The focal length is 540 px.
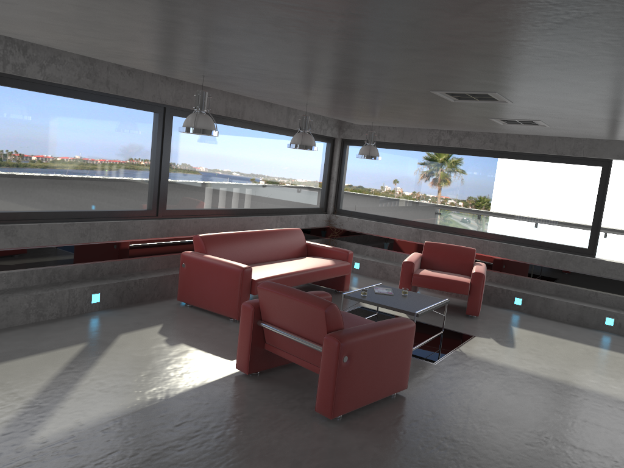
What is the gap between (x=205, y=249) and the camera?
6.72 meters

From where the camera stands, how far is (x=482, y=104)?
511cm

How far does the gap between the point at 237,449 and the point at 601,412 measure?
10.9ft

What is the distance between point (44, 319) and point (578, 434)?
203 inches

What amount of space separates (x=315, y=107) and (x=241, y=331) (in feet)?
11.4

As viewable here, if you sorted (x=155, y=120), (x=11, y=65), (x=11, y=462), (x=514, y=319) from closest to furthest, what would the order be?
(x=11, y=462) → (x=11, y=65) → (x=155, y=120) → (x=514, y=319)

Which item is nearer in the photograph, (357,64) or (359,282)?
(357,64)

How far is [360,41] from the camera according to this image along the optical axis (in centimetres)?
312

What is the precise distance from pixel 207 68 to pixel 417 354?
362 cm

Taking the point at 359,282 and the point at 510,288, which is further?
the point at 359,282

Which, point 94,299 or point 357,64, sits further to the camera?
point 94,299

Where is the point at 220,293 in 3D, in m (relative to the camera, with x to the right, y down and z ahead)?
(-1.07, 0.70, 6.33)

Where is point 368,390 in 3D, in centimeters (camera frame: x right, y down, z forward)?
(45, 125, 431)

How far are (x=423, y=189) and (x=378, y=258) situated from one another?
60.1 inches

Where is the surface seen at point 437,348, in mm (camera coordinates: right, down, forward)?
(1427, 1303, 6129)

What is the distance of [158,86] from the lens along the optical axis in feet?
22.1

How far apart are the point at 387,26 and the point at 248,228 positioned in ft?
20.2

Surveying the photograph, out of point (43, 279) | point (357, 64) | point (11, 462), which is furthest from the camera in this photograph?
point (43, 279)

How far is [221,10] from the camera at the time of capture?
2779 millimetres

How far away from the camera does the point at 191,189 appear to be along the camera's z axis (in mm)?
7683

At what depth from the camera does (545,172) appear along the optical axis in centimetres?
862

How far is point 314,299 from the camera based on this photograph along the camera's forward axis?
4203 millimetres

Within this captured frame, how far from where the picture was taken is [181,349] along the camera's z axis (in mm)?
5242
